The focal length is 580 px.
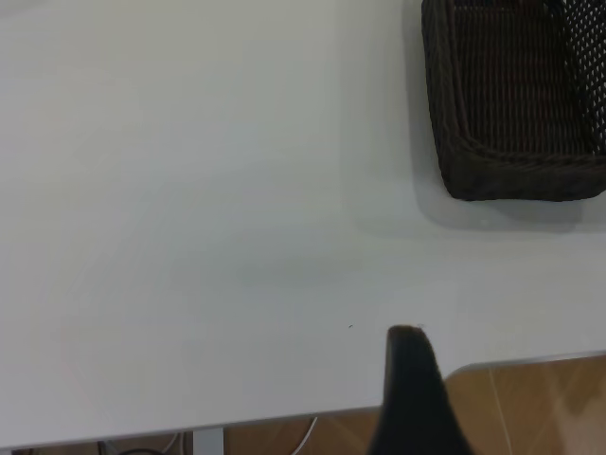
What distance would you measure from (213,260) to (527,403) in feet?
3.221

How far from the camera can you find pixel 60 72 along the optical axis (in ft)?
1.938

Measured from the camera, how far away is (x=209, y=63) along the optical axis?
1.962 feet

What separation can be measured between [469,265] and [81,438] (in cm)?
34.3

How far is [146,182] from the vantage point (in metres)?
0.538

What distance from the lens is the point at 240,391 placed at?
459 mm

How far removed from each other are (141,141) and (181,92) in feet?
0.221

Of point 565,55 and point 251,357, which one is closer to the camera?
point 251,357

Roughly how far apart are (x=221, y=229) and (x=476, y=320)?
0.234m

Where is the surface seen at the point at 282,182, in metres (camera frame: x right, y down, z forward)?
(-0.025, -0.049, 0.540)

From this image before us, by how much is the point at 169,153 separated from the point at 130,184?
4.7cm

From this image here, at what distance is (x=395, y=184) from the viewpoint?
540 mm

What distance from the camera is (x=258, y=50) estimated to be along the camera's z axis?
0.606 m

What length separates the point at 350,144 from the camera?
55.8cm

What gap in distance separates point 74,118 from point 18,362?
0.237m

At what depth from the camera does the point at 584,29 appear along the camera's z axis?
0.556 meters

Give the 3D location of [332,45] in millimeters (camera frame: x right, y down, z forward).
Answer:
(24, -198, 610)

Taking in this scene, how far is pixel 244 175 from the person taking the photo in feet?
1.779

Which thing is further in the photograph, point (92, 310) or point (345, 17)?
point (345, 17)

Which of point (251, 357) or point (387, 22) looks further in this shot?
point (387, 22)

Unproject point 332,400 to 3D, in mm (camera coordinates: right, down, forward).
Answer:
(18, 131, 457)
